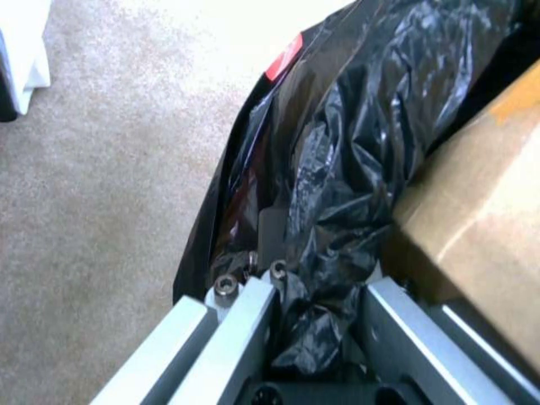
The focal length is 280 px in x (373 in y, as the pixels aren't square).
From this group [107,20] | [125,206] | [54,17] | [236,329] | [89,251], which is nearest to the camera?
[236,329]

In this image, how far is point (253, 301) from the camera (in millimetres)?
76

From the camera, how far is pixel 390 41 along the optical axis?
75 millimetres

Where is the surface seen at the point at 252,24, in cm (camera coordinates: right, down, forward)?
(-5.2, -41.8, 86.3)

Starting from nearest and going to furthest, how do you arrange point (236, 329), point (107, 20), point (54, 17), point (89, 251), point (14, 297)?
point (236, 329) < point (14, 297) < point (89, 251) < point (54, 17) < point (107, 20)

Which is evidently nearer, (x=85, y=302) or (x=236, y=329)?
(x=236, y=329)

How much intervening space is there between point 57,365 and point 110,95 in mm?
367

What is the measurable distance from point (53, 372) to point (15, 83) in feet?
1.04

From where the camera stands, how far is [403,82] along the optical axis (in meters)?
0.07

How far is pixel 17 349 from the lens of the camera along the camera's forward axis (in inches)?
12.95

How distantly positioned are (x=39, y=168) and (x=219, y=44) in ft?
1.60

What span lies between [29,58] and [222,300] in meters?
0.50

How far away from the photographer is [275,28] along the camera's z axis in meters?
0.91

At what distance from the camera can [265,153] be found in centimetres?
10.6

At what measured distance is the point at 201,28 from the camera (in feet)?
2.46

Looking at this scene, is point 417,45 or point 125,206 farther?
point 125,206

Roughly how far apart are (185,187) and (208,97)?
208mm

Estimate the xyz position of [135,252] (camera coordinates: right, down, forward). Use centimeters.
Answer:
(-21.0, 5.9, 43.0)

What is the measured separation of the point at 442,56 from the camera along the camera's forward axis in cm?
7.0

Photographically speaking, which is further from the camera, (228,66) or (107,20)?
(228,66)

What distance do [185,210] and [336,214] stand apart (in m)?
0.45

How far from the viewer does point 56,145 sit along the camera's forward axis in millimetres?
448

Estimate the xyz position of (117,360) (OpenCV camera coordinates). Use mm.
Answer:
(-203, 159, 366)
